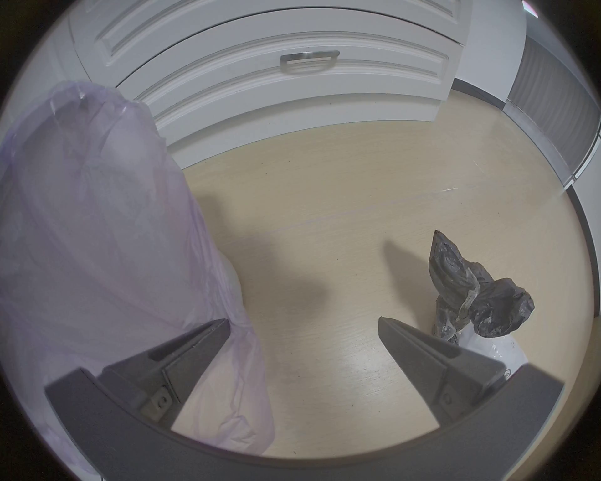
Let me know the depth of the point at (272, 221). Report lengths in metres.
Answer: 0.252 m
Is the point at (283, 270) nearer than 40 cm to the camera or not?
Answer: Yes
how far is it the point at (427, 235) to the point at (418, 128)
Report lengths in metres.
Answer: 0.347 m
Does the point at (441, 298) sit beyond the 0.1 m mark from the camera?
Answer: Yes
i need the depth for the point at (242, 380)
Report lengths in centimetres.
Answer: 16.1 cm
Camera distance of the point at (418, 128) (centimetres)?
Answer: 33.0 cm
